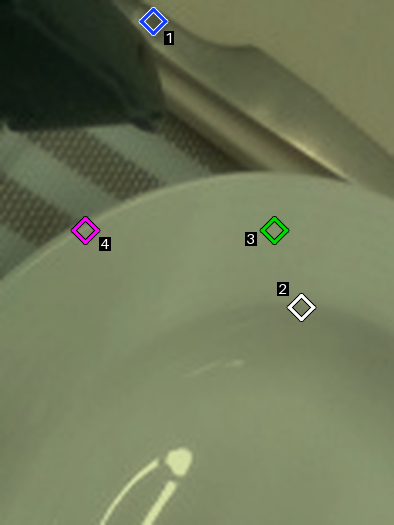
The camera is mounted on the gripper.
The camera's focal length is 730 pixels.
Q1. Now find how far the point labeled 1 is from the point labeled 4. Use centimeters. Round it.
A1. 8 cm.

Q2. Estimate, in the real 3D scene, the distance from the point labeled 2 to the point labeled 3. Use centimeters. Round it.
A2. 2 cm.

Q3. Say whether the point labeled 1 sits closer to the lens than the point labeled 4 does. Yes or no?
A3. No.

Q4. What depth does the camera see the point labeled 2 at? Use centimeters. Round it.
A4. 18 cm.

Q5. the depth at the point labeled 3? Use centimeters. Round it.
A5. 17 cm.

